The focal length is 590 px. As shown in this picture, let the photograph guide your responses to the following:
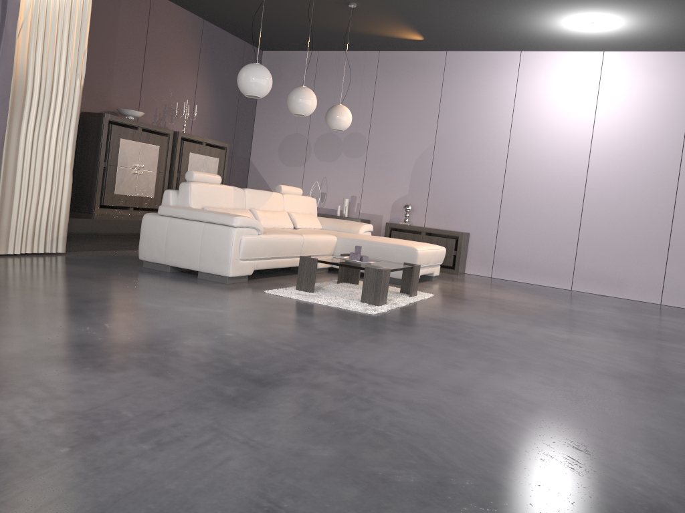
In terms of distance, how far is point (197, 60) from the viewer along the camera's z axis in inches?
317

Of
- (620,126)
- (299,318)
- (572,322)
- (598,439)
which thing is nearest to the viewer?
(598,439)

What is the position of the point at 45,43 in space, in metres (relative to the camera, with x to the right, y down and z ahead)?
(-2.36, -1.46, 4.70)

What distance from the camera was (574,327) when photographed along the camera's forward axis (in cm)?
451

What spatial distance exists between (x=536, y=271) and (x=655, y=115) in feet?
7.69

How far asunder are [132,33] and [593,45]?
5508 millimetres

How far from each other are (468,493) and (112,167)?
5.79 meters

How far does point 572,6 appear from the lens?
19.7 ft

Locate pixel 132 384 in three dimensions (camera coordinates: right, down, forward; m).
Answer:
(-0.73, 0.55, 2.06)

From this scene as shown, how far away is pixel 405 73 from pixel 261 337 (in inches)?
245

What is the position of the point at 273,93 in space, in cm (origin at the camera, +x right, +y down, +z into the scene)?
(-108, -211, 931)

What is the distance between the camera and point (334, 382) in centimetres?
237

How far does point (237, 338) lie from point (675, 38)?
6.18 meters

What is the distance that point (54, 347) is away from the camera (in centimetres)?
238

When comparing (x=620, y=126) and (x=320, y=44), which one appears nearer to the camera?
(x=620, y=126)

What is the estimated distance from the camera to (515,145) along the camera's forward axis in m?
7.75

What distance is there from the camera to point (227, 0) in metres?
7.14

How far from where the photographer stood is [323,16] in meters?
7.31

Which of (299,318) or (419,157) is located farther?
(419,157)

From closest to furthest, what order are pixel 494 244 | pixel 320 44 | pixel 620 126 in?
pixel 620 126 < pixel 494 244 < pixel 320 44

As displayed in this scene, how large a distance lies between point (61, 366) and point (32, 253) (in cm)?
319

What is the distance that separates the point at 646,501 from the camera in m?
1.63
